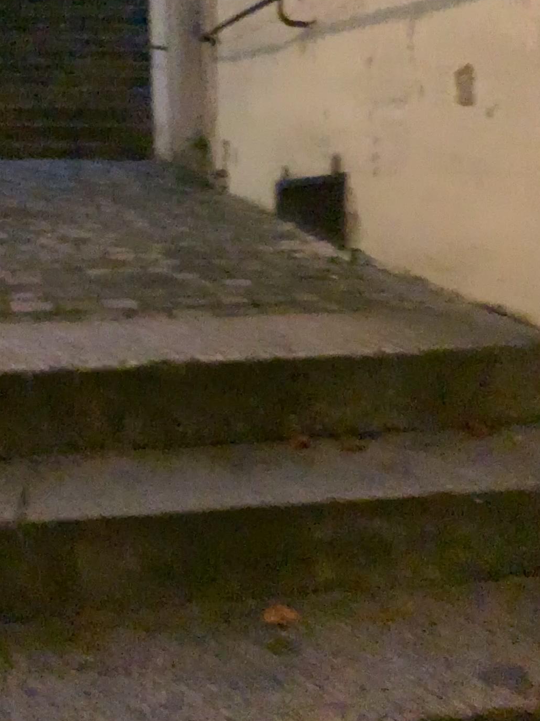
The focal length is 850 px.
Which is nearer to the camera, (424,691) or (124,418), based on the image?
(424,691)

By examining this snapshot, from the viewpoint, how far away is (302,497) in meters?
1.32

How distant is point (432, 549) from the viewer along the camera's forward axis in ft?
4.55

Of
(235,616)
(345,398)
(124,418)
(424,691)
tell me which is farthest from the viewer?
(345,398)

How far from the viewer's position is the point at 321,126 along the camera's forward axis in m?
2.88

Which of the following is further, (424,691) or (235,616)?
(235,616)

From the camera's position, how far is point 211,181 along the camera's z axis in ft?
14.2

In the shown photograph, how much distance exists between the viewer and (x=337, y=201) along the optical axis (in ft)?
9.17

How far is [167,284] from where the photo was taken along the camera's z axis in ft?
6.99

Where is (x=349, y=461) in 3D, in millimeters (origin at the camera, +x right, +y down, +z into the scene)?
(135, 173, 1452)

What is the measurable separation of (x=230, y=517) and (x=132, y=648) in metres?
0.25

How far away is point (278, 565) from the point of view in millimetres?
1323

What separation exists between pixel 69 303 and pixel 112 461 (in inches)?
22.9

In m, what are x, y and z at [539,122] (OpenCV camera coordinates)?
(0.53, -0.47, 1.69)

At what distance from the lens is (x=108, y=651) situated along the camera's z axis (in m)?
1.16

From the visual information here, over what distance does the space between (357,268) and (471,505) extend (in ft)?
3.86

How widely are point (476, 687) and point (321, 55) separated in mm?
2266

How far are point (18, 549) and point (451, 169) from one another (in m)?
1.36

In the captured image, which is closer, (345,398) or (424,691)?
(424,691)

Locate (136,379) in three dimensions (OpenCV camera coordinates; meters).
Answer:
(-0.24, 0.03, 1.53)

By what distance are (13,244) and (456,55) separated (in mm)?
1447

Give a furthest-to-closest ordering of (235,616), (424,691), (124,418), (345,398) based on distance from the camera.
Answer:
1. (345,398)
2. (124,418)
3. (235,616)
4. (424,691)

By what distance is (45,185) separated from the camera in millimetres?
4139
